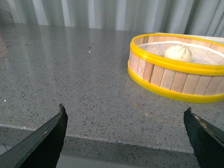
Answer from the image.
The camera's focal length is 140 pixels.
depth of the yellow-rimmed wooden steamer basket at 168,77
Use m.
0.227 meters

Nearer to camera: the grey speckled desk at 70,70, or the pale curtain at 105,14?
the grey speckled desk

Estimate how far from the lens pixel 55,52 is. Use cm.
41.2 centimeters

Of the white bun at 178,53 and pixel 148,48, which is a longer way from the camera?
pixel 148,48

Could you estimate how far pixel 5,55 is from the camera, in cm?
37.9 centimeters

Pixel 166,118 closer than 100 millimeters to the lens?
no

